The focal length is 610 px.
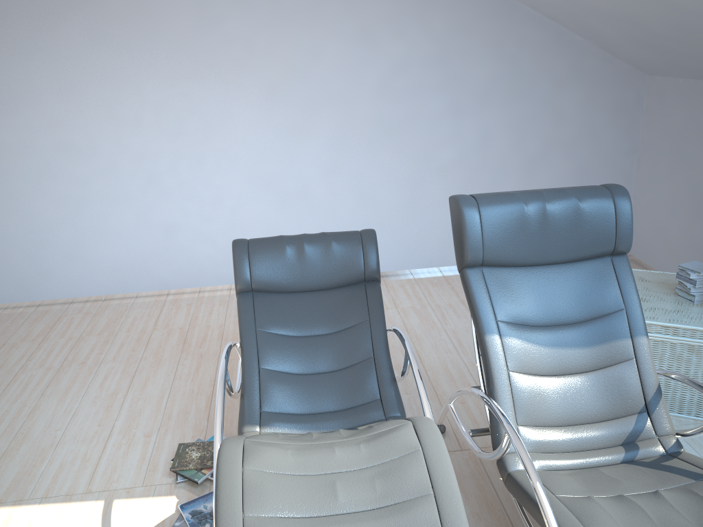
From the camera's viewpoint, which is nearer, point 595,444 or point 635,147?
point 595,444

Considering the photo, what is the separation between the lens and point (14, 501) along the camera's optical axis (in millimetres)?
2723

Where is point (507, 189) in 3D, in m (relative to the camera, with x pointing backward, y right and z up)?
(-4.94, 1.27, 0.60)

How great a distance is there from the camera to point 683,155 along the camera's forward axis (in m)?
4.40

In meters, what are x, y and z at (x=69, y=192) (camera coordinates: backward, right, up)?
(-4.54, -2.10, 0.53)

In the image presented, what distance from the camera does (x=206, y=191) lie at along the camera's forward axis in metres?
4.66

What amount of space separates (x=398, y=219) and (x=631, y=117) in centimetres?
203

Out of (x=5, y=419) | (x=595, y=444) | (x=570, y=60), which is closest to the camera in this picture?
(x=595, y=444)

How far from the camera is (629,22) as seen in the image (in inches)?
145

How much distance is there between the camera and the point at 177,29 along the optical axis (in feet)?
13.9

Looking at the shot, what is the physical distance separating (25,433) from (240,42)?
9.39 ft

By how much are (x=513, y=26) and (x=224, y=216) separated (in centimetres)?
260

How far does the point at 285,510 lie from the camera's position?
165 cm

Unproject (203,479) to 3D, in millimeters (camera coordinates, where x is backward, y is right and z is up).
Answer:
(-2755, -670, -980)

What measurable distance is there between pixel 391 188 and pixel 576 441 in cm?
287

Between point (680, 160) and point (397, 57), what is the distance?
2.20m

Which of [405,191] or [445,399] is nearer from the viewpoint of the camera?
[445,399]

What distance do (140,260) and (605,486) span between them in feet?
12.4

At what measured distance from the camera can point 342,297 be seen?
300 cm

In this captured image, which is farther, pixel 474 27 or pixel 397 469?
pixel 474 27

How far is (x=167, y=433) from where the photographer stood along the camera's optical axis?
10.4ft

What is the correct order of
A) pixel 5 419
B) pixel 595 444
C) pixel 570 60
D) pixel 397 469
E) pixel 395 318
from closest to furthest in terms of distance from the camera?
pixel 397 469 → pixel 595 444 → pixel 5 419 → pixel 395 318 → pixel 570 60

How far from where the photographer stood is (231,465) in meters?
1.80
